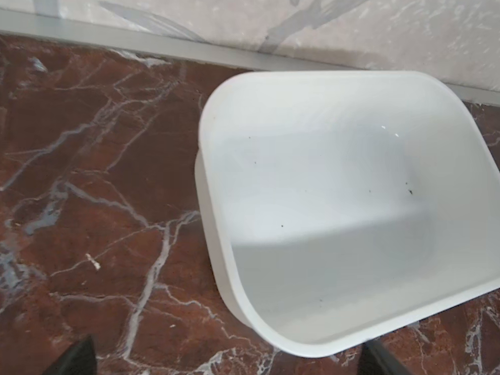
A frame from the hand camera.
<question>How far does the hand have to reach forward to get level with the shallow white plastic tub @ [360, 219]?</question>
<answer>18.1 cm</answer>
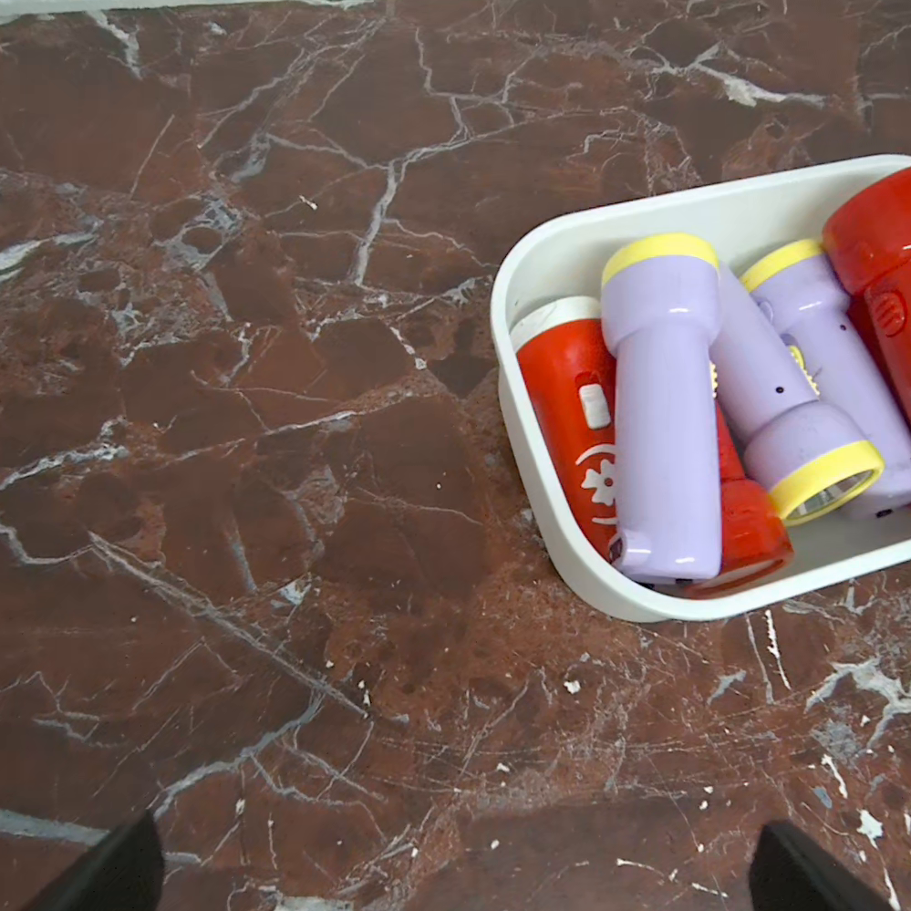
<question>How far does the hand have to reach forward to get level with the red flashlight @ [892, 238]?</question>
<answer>21.2 cm</answer>
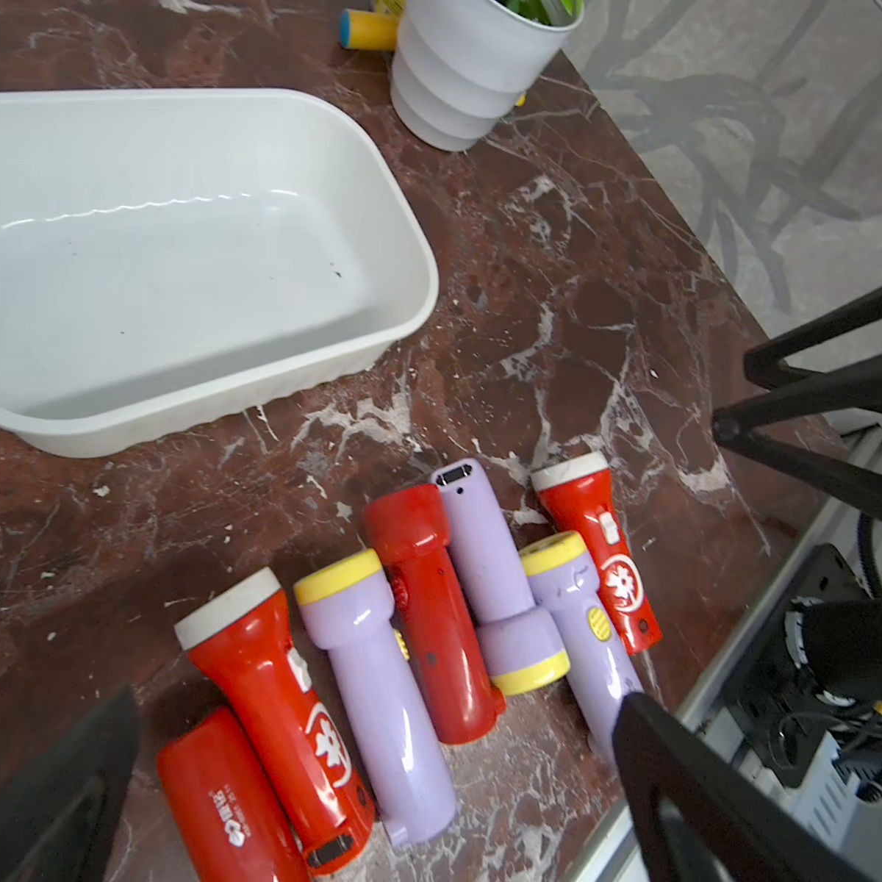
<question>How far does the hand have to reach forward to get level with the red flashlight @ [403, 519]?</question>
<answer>15.0 cm</answer>
